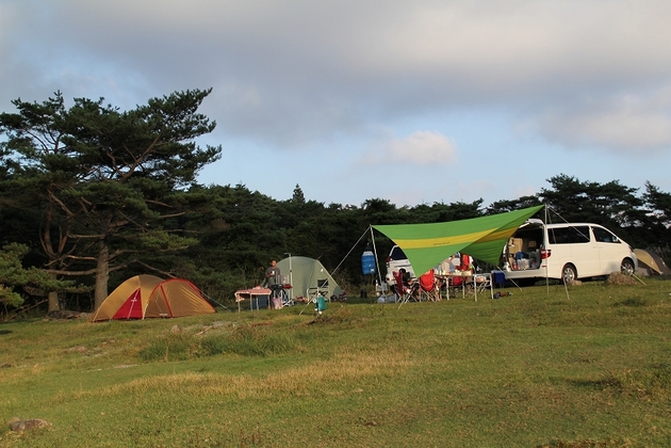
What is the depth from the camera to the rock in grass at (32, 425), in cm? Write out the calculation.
Edges: (8, 426), (51, 424)
Real span parallel to the image plane: about 37.4 cm
Apparent span = sqrt((51 - 8)^2 + (426 - 424)^2) = 43 px
Focal length: about 640 px
Distance from the camera = focal length * real span / apparent span = 640 * 37.4 / 43 = 556.7 cm
